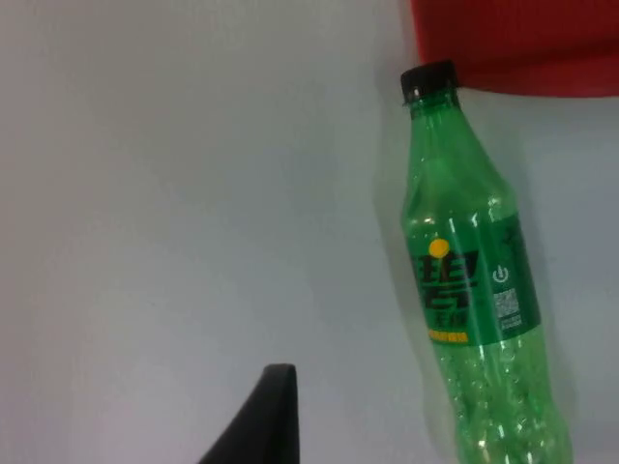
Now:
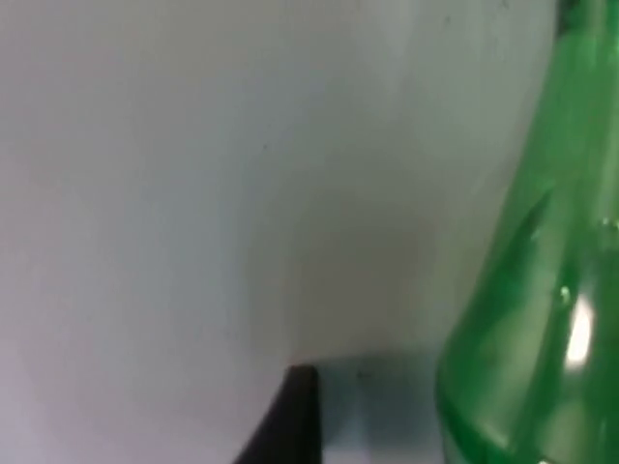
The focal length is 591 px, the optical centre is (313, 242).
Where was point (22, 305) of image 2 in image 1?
[277, 223]
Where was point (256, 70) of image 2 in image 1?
[336, 147]
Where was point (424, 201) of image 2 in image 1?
[390, 177]
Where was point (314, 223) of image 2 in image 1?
[358, 188]
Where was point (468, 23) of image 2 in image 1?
[392, 126]
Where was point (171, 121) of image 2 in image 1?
[315, 164]
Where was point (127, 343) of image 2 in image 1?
[307, 232]
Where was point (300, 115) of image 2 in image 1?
[349, 157]
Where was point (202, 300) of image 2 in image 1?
[328, 216]
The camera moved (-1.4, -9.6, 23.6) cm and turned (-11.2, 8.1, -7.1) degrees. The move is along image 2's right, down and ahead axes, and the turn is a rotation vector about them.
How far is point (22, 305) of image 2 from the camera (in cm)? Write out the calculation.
Same point in image 1: (277, 223)
Lens distortion: small
With the camera's turn undone = (277, 223) rotated by (11.2, -8.1, 7.1) degrees = (200, 94)
Disparity in y = 94 - 305 = -211 px
Pixels from centre = 94 - 242 = -148 px
Depth = (focal length * move down - pixels from centre * move ahead) / disparity = (591 * (-9.6) - (-148) * 23.6) / (-211) = (-5673.6 - (-3492.8)) / (-211) = -2180.8 / (-211) = 10.3 cm
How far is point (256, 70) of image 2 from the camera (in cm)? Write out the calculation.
Same point in image 1: (336, 147)
Lens distortion: small
With the camera's turn undone = (336, 147) rotated by (11.2, -8.1, 7.1) degrees = (271, 21)
Disparity in y = 21 - 70 = -49 px
Pixels from centre = 21 - 242 = -221 px
Depth = (focal length * move down - pixels from centre * move ahead) / disparity = (591 * (-9.6) - (-221) * 23.6) / (-49) = (-5673.6 - (-5215.6)) / (-49) = -458 / (-49) = 9.3 cm
